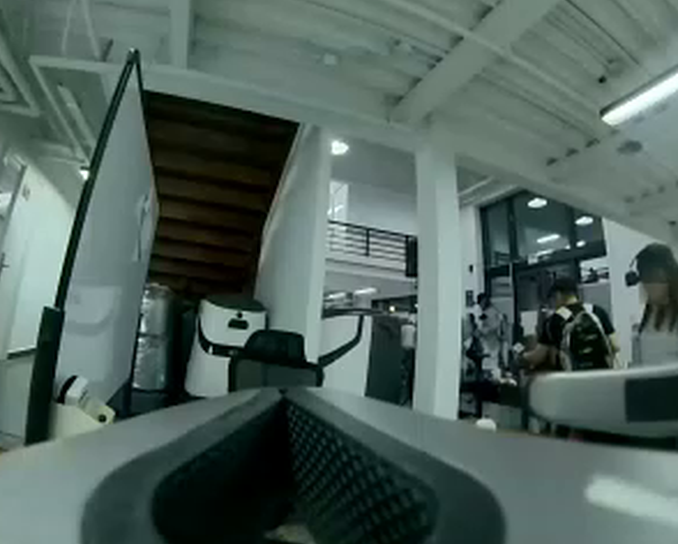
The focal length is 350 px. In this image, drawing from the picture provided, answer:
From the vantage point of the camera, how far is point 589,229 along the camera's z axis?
612.8cm

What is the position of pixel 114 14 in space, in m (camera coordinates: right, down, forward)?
(-1.342, -1.567, 1.477)

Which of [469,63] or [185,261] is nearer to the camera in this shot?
[469,63]

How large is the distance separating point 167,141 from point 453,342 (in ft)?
8.56

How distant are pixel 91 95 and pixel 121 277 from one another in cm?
229.4

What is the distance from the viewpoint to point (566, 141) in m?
2.89

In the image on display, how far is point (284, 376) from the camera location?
1.74m

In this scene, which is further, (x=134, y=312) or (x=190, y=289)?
(x=190, y=289)

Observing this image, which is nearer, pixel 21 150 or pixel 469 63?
pixel 469 63

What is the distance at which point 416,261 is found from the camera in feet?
10.60

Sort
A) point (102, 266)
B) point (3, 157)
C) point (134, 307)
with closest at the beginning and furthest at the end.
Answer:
1. point (102, 266)
2. point (134, 307)
3. point (3, 157)

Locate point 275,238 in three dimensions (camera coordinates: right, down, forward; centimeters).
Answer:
(-56.9, -29.7, 311.8)

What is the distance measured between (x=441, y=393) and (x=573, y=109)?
2.33 m

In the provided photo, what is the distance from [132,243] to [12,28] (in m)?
2.01

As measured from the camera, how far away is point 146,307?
2.44 metres

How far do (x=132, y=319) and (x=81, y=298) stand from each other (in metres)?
0.83

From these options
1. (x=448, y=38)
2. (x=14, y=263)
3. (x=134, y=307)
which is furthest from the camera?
(x=14, y=263)

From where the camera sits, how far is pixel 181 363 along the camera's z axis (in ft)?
9.11

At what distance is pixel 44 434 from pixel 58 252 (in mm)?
4319

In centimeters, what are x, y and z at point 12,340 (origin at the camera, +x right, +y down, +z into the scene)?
(-328.8, 87.4, 268.2)

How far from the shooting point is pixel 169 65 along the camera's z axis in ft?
5.72

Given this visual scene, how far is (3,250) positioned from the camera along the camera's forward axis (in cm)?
227.3

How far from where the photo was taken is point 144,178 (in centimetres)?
102.1
